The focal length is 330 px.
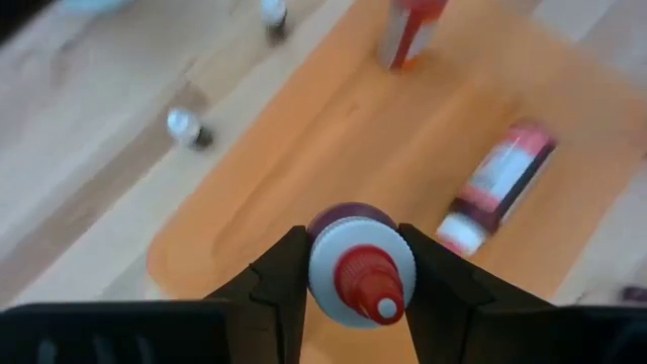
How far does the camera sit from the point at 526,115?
25.4 cm

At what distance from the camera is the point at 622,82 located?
0.257 metres

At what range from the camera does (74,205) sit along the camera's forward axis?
0.250 m

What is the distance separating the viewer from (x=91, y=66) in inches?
10.53

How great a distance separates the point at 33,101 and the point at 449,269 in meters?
0.337

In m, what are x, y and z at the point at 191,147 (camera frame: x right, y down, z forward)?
(-0.105, -0.030, 0.255)

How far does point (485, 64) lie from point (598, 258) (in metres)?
0.168

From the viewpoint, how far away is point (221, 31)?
270mm

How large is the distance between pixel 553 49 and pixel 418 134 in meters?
0.134

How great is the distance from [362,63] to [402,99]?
0.145 ft

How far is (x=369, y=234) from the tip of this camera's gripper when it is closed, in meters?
0.027

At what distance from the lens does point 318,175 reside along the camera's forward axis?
0.818ft

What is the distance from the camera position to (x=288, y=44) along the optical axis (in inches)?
10.52

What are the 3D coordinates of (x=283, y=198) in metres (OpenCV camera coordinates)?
(-0.032, 0.010, 0.247)

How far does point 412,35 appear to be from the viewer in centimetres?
21.5

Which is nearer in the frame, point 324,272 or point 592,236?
point 324,272

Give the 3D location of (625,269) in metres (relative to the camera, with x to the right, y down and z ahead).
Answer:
(0.216, 0.060, 0.234)

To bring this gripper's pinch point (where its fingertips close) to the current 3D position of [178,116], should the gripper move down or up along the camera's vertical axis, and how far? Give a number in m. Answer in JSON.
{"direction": "up", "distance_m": 0.064}

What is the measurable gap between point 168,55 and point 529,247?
319 millimetres

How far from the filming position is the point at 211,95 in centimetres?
26.2

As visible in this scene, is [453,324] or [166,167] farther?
[166,167]

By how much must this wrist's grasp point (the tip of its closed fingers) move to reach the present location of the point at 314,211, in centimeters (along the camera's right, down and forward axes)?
(-1.8, 0.0, 13.5)

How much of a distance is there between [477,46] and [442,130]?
0.079m

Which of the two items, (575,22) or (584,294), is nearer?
(584,294)

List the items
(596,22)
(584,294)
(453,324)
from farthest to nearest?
(596,22) > (584,294) > (453,324)

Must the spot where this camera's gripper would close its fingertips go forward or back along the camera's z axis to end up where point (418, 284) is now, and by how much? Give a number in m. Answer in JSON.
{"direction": "back", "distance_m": 0.026}

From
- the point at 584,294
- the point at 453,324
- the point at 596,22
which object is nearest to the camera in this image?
the point at 453,324
